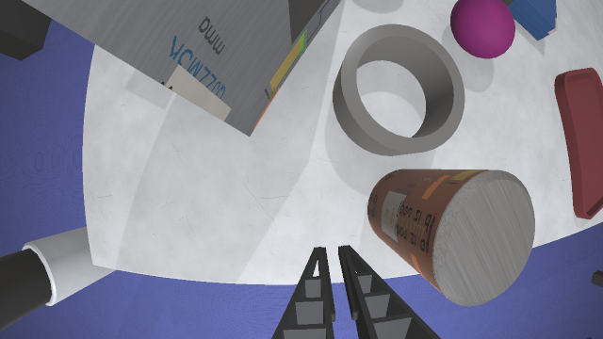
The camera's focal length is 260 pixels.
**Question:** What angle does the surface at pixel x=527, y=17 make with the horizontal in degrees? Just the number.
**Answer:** 90

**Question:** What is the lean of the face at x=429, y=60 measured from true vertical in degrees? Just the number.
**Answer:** 0

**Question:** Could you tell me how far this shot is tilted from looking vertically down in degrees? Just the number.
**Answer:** 0

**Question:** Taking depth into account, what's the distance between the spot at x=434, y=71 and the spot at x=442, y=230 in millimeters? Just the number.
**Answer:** 144

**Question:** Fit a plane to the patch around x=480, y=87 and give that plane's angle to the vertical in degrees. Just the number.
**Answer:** 90

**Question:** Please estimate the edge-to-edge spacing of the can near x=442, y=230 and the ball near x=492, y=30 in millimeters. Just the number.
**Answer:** 123

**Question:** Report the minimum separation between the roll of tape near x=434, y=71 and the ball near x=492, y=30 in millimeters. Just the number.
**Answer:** 43

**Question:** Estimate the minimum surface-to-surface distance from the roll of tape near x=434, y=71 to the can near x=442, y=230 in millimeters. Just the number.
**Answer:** 12

